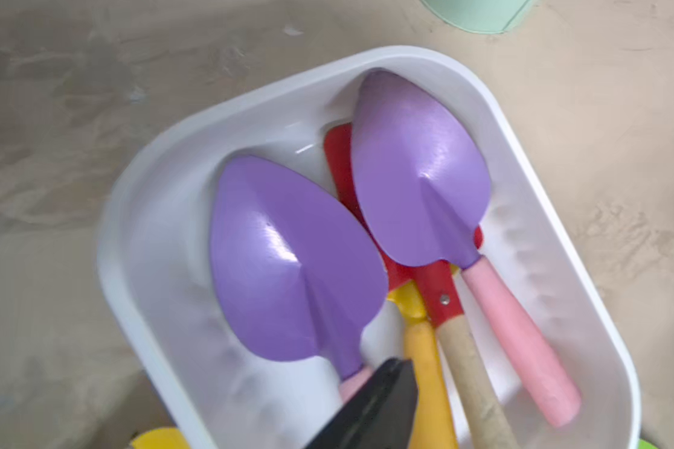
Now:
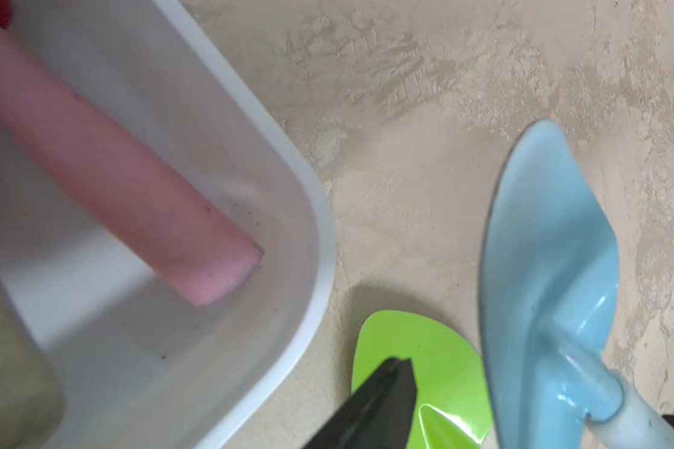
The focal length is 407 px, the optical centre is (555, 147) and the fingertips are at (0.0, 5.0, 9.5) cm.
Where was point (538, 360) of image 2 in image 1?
out of view
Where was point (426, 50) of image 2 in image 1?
[652, 224]
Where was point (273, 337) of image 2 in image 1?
out of view
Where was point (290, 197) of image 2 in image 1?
[612, 368]
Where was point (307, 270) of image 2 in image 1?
[616, 419]
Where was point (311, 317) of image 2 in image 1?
out of view
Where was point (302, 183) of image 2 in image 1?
[623, 362]
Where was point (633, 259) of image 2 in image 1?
out of view
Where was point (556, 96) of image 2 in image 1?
out of view
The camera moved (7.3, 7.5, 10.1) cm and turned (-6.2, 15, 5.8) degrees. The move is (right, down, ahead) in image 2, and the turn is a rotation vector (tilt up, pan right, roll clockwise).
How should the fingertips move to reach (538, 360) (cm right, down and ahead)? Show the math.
In image 1: out of view, so can't triangulate
Depth ~ 10.8 cm
Right of the camera ~ -0.5 cm
Down from the camera ~ 5.3 cm
From the fingertips = (right, down, depth) - fingertips = (-0.5, 5.3, 10.8) - (0.0, 5.0, 9.5) = (-0.5, 0.3, 1.3) cm
Between the fingers? maybe
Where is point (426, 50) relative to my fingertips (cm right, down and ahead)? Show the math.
In image 1: (652, 224)
Lens distortion: small, but non-square pixels can throw off triangulation
Depth ~ 25.1 cm
Right of the camera ~ -8.0 cm
Down from the camera ~ -5.6 cm
From the fingertips = (right, down, depth) - fingertips = (-8.0, -5.6, 25.1) - (0.0, 5.0, 9.5) = (-8.0, -10.6, 15.6) cm
Between the fingers? no
